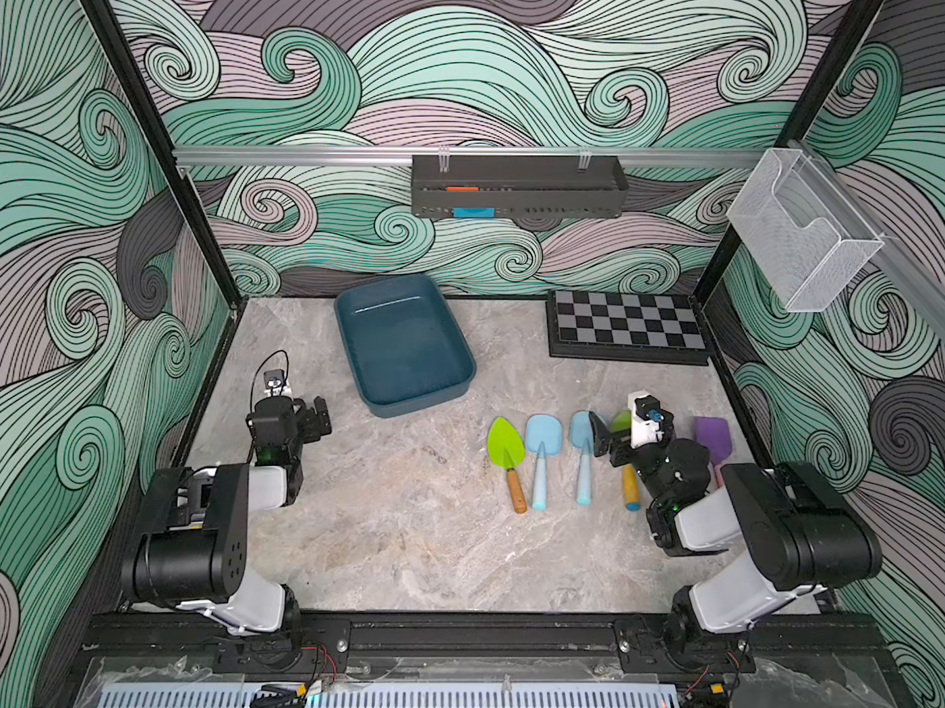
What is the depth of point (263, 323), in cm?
118.5
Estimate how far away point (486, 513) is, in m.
0.886
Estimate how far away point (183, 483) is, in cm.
49.5
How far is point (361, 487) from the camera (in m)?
0.923
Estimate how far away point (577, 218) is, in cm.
111.2
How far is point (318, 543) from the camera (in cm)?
85.3
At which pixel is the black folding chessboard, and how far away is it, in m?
(617, 326), 1.125 m
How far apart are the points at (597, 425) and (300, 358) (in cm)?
66.4
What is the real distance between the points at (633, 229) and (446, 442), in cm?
64.7
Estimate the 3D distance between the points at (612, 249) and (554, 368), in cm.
33.1
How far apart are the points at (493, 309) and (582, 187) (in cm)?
37.3
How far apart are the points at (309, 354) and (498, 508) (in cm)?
54.4
